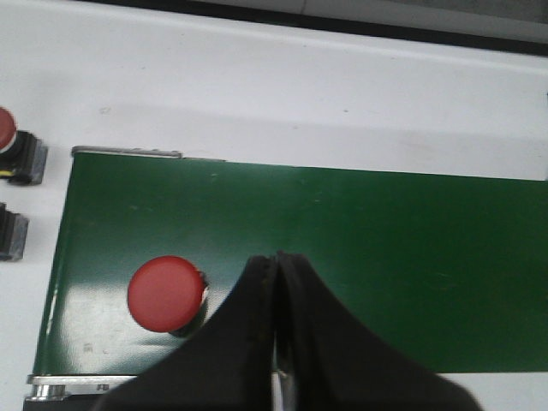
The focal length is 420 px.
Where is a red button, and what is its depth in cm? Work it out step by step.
Location: (166, 288)
Edges: (166, 256), (166, 331)
Apparent span = 331 − 256 = 75 px
Real span ≈ 3.8 cm
Distance = focal length × real span / apparent span = 420 × 3.8 / 75 = 21.3 cm
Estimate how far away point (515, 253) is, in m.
0.325
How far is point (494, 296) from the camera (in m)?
0.312
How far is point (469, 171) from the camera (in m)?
0.418
